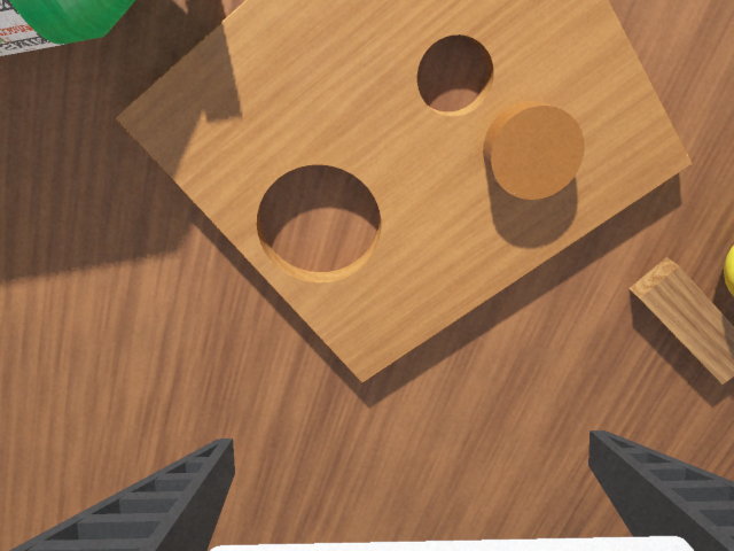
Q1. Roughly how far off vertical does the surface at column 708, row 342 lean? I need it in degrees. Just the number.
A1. 90

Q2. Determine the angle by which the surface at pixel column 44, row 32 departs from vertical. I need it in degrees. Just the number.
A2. 28

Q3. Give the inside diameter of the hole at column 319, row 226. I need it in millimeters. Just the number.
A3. 52

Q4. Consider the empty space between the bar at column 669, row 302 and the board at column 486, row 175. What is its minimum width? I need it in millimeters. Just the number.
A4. 40

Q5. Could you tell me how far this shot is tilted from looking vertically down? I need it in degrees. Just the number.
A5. 24

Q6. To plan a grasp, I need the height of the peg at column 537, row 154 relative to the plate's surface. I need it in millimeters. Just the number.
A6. 13

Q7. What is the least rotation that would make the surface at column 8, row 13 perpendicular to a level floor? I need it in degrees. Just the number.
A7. 49

